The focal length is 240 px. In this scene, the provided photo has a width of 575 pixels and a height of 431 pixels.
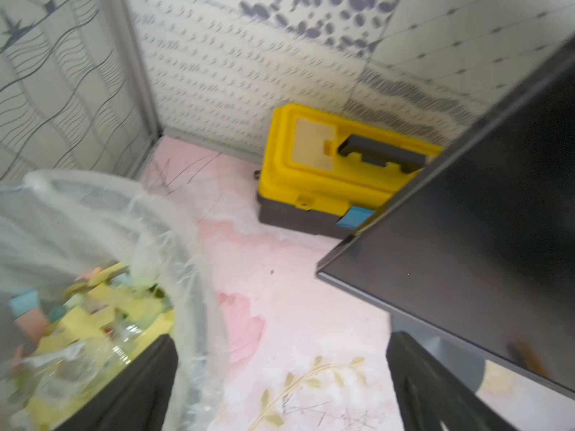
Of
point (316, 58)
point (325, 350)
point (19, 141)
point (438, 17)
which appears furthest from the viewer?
point (325, 350)

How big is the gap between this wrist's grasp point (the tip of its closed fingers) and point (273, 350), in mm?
356

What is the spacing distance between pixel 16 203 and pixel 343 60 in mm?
429

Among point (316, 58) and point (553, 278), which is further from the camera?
point (316, 58)

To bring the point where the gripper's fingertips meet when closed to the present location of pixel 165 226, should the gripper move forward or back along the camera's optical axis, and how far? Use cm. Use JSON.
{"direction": "forward", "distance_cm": 9.2}

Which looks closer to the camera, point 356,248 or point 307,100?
point 356,248

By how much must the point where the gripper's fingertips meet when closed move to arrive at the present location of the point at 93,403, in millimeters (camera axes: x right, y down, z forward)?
(-49, -2, -34)

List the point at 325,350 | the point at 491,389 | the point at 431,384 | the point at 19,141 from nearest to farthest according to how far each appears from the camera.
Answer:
1. the point at 431,384
2. the point at 19,141
3. the point at 325,350
4. the point at 491,389

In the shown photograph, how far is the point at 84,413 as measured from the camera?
2.37 inches

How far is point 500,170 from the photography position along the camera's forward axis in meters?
0.120

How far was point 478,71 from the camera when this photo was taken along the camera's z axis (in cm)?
36.5

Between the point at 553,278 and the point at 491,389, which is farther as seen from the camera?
the point at 491,389

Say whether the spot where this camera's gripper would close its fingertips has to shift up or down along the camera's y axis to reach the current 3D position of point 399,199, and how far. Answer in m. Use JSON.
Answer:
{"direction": "up", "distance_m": 0.058}

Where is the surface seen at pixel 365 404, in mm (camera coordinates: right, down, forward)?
(128, 292, 410)

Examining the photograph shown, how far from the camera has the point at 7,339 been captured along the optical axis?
9.89 inches

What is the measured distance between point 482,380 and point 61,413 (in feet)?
2.066

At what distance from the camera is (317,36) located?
0.363m

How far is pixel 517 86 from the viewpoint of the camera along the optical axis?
0.102 metres

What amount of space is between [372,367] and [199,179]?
1.559 feet

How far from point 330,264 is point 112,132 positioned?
1.551 feet

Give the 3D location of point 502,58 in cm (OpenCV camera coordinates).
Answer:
(30.8, -21.0, 34.6)

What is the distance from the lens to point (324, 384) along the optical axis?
16.07 inches

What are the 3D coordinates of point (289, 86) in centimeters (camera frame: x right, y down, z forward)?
(0.3, -22.2, 43.7)

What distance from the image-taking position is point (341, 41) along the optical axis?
1.196 feet

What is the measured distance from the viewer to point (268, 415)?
0.373 meters

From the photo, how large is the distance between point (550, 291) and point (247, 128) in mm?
509

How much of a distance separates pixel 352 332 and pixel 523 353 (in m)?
0.241
